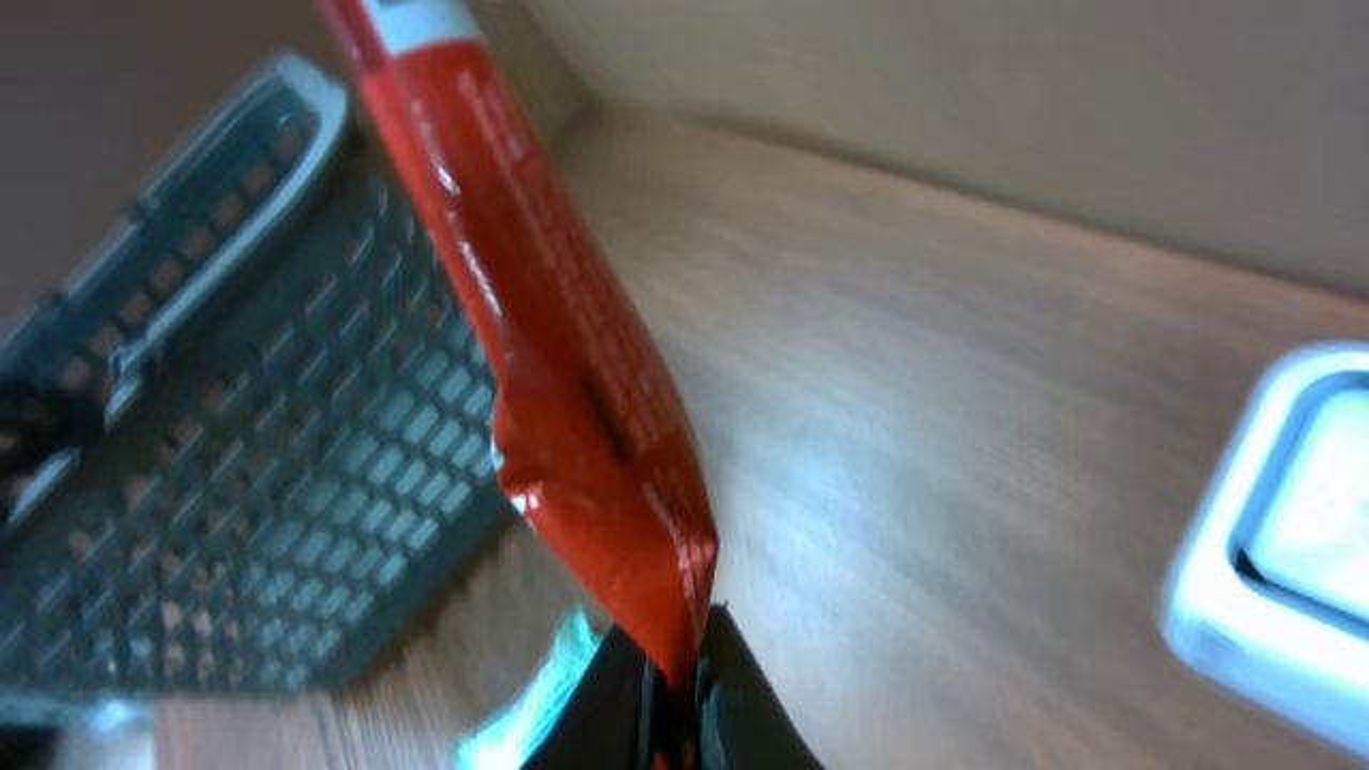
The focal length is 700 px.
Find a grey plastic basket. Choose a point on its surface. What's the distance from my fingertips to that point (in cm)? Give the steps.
Where the fingertips would meet: at (676, 637), depth ≈ 9.5 cm
Grey plastic basket: at (229, 544), depth ≈ 41.7 cm
Ahead = object depth − fingertip depth = 41.7 − 9.5 = 32.2 cm
Right of the fingertips ≈ -27.2 cm
Down from the fingertips ≈ 6.3 cm
Total distance = √(ahead² + right² + down²) = √(32.2² + (-27.2)² + 6.3²) = 42.6 cm
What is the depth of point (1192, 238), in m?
0.37
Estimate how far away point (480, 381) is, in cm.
47.5
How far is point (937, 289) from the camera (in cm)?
44.6
